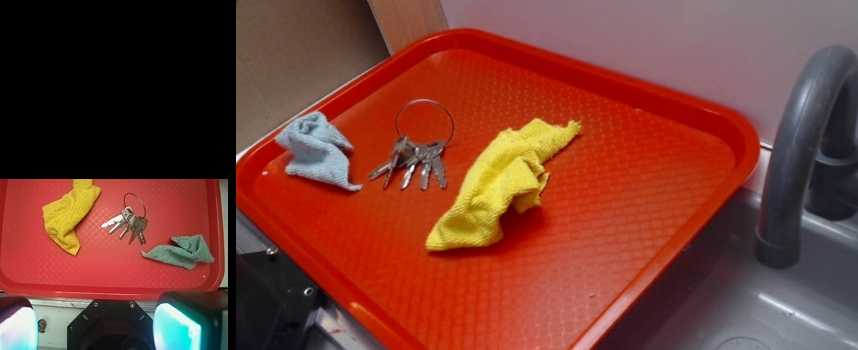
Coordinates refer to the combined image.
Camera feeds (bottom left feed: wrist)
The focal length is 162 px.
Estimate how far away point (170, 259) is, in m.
0.28
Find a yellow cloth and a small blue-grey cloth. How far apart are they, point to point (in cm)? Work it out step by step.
Yellow cloth: pixel (69, 214), depth ≈ 27.4 cm
Small blue-grey cloth: pixel (183, 251), depth ≈ 26.0 cm
Gap across the image ≈ 19.9 cm
Depth gap = 27.4 - 26.0 = 1.4 cm
Total distance = √(gap across the image² + depth gap²) = √(19.9² + 1.4²) = 19.9 cm
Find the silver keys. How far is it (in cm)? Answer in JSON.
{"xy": [129, 224], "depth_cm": 29.6}
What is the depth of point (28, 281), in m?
0.29
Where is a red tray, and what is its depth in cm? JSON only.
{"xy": [102, 281], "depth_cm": 29.0}
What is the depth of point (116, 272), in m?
0.29
